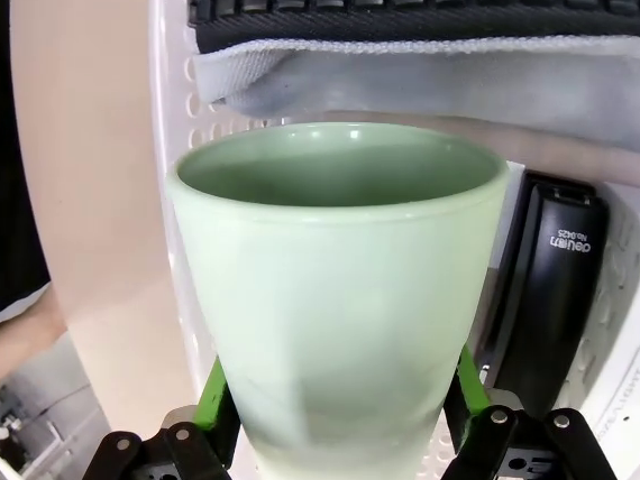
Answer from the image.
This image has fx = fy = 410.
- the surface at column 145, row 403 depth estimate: 33.5 cm
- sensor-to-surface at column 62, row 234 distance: 27.9 cm
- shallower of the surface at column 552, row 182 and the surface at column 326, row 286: the surface at column 326, row 286
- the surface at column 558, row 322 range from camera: 13.0 cm
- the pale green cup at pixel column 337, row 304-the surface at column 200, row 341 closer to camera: the pale green cup at pixel column 337, row 304
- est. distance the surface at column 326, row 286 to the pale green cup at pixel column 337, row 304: 0.5 cm
